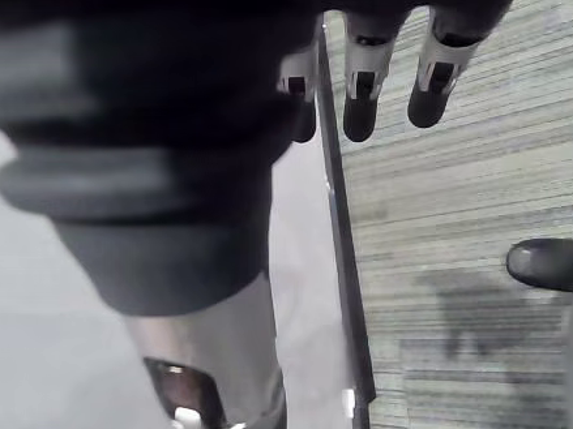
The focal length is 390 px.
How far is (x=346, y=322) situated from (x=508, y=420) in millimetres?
266

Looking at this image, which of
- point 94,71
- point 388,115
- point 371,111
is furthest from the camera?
point 388,115

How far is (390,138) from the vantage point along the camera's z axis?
686 mm

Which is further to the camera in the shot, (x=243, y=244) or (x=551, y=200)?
(x=551, y=200)

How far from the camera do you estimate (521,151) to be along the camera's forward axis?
1.874ft

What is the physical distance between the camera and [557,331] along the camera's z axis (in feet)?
1.694

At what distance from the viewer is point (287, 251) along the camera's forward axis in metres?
0.537

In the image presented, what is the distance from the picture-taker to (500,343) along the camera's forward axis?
0.552 metres

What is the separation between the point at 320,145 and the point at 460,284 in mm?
326

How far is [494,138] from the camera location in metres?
0.594

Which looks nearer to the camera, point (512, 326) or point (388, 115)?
point (512, 326)

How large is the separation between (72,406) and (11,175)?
0.892 ft

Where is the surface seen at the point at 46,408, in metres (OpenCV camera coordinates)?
(-0.153, 0.124, 0.251)

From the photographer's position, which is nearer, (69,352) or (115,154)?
(115,154)

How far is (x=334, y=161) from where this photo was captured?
726mm

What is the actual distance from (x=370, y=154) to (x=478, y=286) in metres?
0.284

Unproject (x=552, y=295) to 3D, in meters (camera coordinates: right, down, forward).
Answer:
(0.365, 0.111, 0.525)

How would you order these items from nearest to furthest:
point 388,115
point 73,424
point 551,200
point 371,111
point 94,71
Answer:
point 94,71 < point 371,111 < point 73,424 < point 551,200 < point 388,115

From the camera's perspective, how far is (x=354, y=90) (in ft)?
0.540

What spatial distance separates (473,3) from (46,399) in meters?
0.304

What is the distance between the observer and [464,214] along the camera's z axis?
0.603 metres

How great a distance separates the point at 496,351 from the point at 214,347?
60.7 cm

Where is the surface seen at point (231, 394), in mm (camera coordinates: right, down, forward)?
(-10, 33, 72)
